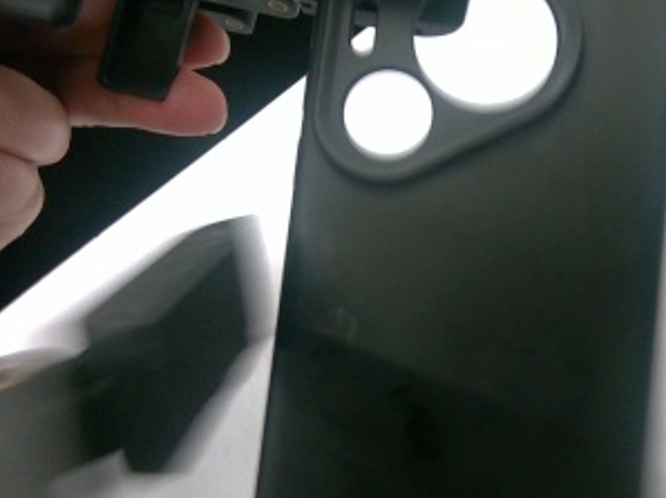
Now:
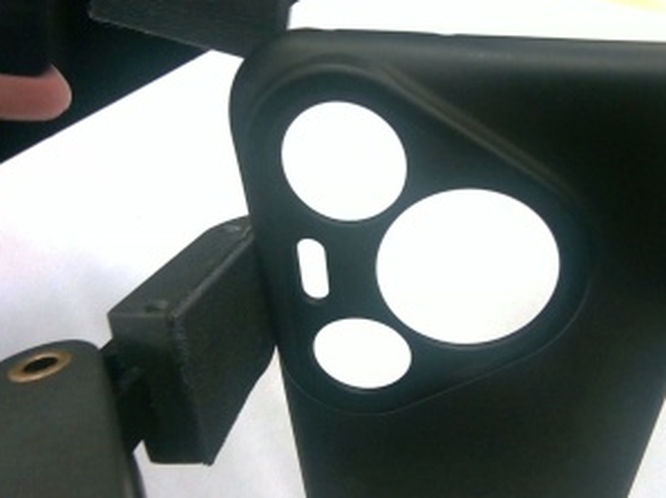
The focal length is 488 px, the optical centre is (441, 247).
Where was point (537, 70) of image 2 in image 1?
out of view
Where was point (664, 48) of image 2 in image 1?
out of view
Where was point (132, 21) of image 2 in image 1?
moved
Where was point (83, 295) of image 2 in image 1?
hidden
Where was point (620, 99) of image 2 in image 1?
out of view
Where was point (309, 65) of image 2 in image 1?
out of view
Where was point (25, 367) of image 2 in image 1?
on the gripper
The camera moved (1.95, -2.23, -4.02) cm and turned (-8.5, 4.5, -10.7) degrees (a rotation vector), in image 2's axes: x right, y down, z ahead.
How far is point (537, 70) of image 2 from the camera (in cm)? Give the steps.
Match in image 1: out of view, so can't triangulate
Estimated depth ~ 7.1 cm
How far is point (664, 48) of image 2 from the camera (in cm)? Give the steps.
Match in image 1: out of view, so can't triangulate
Estimated depth ~ 7.2 cm
